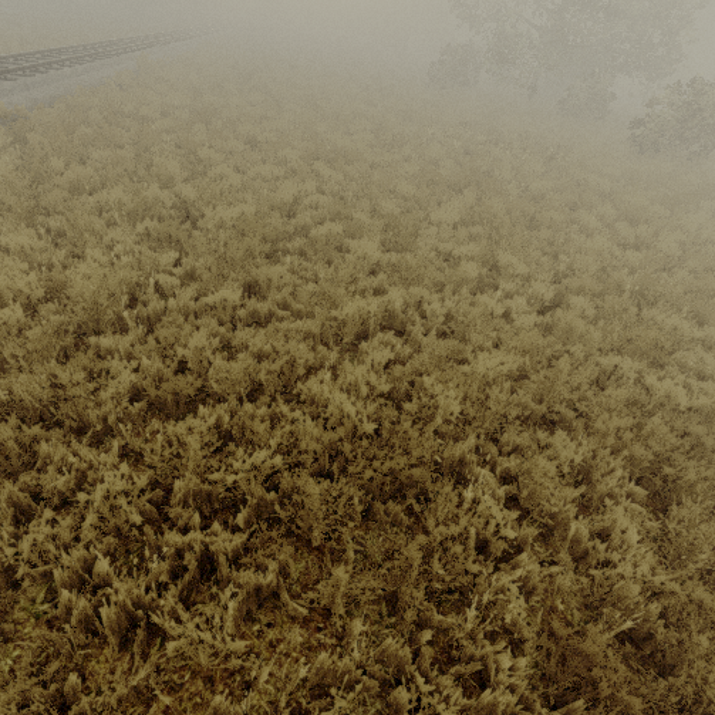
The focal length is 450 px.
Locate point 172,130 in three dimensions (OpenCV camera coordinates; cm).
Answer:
(-536, -656, 1265)

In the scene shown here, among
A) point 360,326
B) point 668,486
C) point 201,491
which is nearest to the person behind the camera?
point 201,491

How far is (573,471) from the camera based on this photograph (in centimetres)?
484

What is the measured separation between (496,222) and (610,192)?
20.9 feet

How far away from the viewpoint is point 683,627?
12.3ft

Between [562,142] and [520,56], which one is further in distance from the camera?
[520,56]

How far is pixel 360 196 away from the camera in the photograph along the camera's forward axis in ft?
33.3

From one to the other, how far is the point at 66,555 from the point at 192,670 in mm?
1175

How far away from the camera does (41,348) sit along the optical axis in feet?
15.5

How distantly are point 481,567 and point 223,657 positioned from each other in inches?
75.4

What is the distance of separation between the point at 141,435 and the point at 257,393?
4.33ft

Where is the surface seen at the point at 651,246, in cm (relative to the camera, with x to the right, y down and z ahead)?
(631, -241, 1040)

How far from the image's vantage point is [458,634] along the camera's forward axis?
3414 mm

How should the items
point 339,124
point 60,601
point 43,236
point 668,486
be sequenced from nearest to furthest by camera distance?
point 60,601
point 668,486
point 43,236
point 339,124

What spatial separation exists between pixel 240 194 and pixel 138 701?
8.55 meters

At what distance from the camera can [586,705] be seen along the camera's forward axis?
2.98m

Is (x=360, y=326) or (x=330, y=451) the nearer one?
(x=330, y=451)

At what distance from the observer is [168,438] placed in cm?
418

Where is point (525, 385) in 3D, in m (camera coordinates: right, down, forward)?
(1.90, 0.32, 5.42)

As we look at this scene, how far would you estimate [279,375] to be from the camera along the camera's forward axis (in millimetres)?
5440

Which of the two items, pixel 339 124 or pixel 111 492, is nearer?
pixel 111 492

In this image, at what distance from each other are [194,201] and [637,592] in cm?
908

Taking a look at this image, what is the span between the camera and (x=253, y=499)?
374cm
